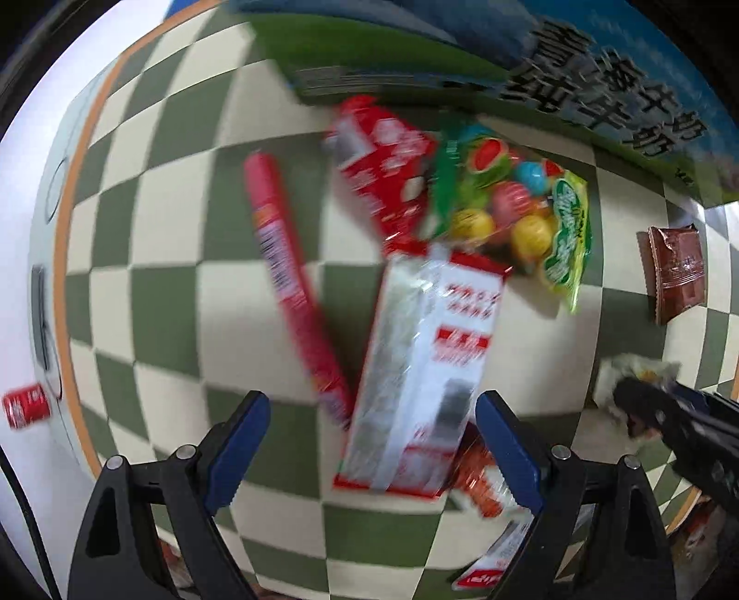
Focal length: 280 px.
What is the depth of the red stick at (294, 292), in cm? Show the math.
Real size ~ 1.7 cm
Opposite edges: (277, 298), (310, 287)
Size in pixels = sqrt((310 - 277)**2 + (298 - 287)**2) = 35 px
Distance = focal length * real size / size in pixels = 280 * 1.7 / 35 = 13.6 cm
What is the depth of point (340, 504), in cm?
14.9
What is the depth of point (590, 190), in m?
0.113
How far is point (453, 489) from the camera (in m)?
0.141
